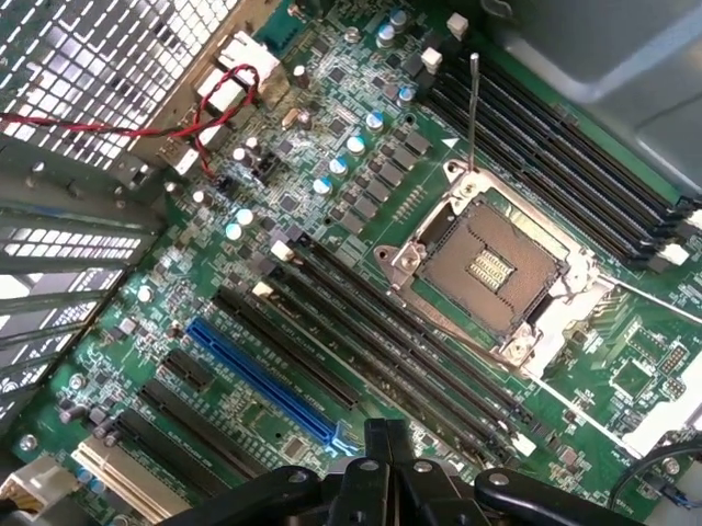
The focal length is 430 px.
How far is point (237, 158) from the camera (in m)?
0.211
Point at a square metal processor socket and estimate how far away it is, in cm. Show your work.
Pixel: (496, 273)
Endpoints: (446, 234), (535, 305)
Span in the image = √((535 - 446)² + (305 - 234)²) = 114 px
Real span ≈ 5.8 cm
Distance = focal length × real span / span in the image = 430 × 5.8 / 114 = 21.9 cm
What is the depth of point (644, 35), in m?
0.160
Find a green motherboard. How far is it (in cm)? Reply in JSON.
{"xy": [625, 361], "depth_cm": 22.0}
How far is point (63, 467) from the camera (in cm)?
22.5
